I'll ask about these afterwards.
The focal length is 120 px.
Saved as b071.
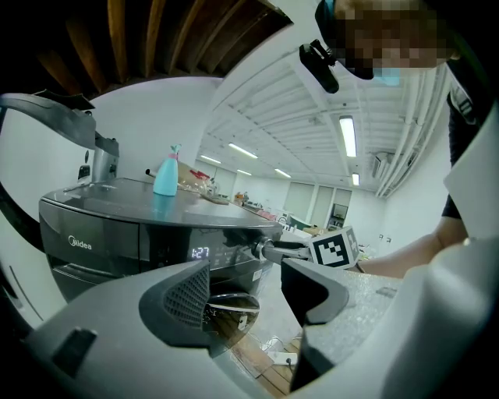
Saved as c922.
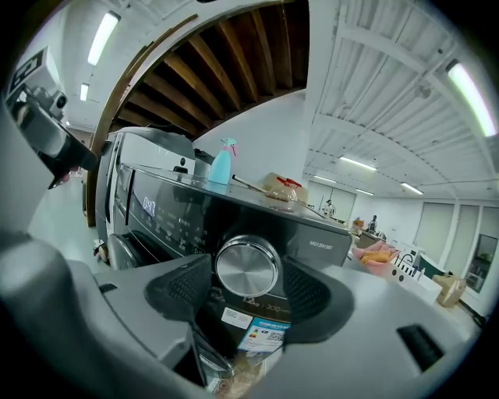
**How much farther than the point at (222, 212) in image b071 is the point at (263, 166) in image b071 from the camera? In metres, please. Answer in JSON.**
{"estimate_m": 5.00}

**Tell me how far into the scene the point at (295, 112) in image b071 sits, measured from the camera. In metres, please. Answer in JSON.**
{"estimate_m": 1.83}

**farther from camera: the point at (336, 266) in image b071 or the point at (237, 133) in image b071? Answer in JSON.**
{"estimate": "point at (237, 133) in image b071"}

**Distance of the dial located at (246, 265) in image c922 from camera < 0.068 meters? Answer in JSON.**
{"estimate": false}

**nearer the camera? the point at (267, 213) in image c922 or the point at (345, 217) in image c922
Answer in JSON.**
{"estimate": "point at (267, 213) in image c922"}

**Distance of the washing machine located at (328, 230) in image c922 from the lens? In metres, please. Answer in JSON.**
{"estimate_m": 0.10}

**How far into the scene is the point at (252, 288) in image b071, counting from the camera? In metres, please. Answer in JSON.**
{"estimate_m": 0.33}

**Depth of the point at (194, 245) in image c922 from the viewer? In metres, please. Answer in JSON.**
{"estimate_m": 0.13}

